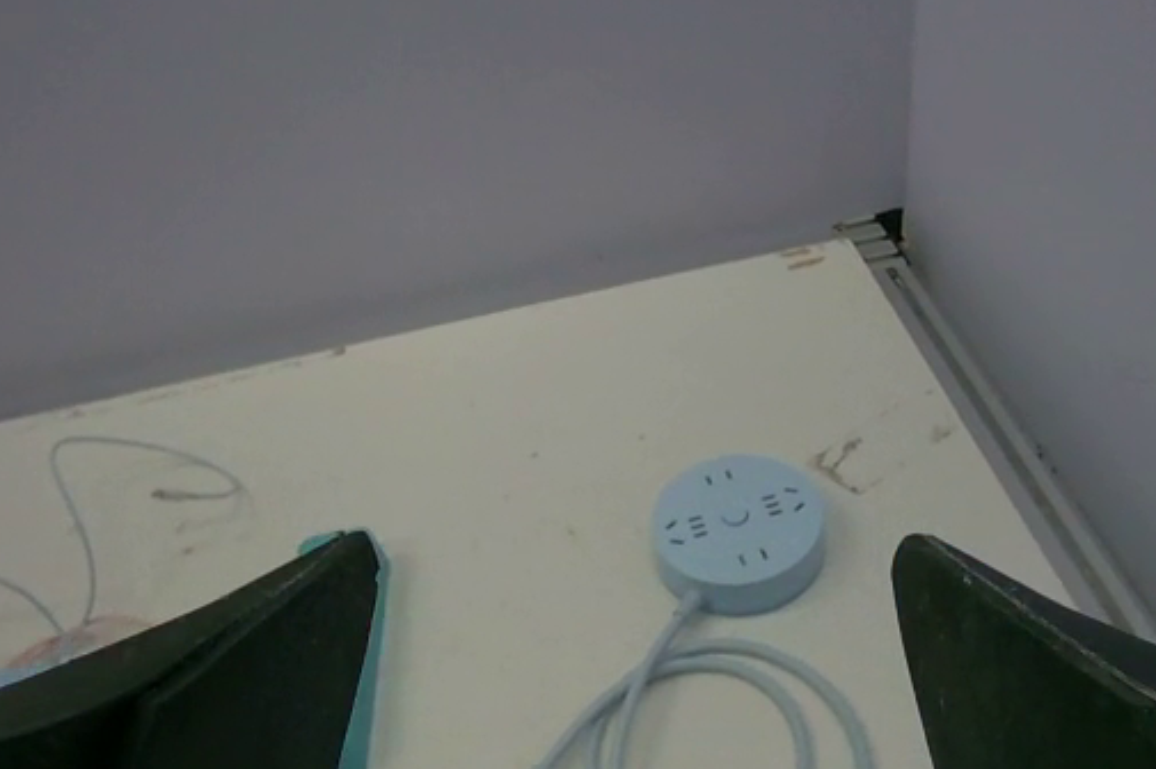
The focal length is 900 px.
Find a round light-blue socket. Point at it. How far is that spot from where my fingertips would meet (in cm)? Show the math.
Where the fingertips would meet: at (632, 557), depth ~ 14.9 cm
Round light-blue socket: at (738, 529), depth ~ 51.5 cm
Forward = object depth - fingertip depth = 51.5 - 14.9 = 36.6 cm
Right of the fingertips ~ 5.7 cm
Down from the fingertips ~ 2.8 cm
Distance = sqrt(forward**2 + right**2 + down**2) = sqrt(36.6**2 + 5.7**2 + 2.8**2) = 37.1 cm
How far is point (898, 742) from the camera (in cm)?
44.0
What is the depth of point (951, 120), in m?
0.661
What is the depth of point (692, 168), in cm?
74.2
